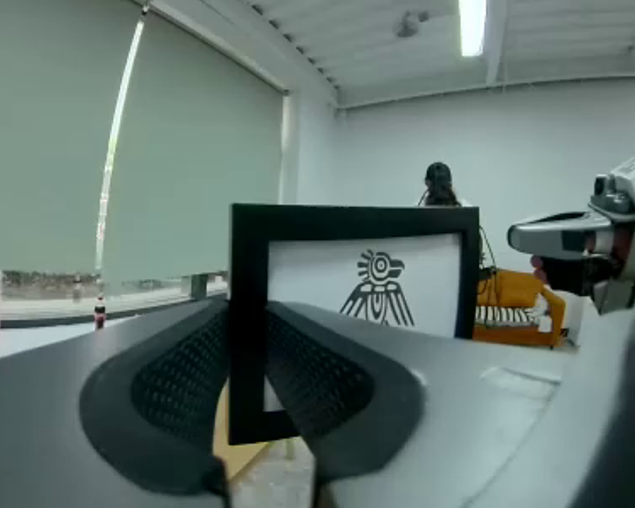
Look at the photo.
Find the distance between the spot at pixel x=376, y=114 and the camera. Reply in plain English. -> The camera is separated from the spot at pixel x=376, y=114 by 273.3 centimeters.
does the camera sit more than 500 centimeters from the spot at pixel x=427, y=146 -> no
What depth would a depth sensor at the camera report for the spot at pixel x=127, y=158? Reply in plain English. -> Measured from the camera, the spot at pixel x=127, y=158 is 96.0 centimeters away.
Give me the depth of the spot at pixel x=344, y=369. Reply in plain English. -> Seen from the camera, the spot at pixel x=344, y=369 lies at a depth of 7.9 centimeters.
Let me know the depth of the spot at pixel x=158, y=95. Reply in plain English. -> The spot at pixel x=158, y=95 has a depth from the camera of 100.1 centimeters.
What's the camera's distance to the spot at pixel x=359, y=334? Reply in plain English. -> In this image, the depth of the spot at pixel x=359, y=334 is roughly 8.9 centimeters.
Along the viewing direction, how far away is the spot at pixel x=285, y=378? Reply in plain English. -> Seen from the camera, the spot at pixel x=285, y=378 lies at a depth of 11.1 centimeters.
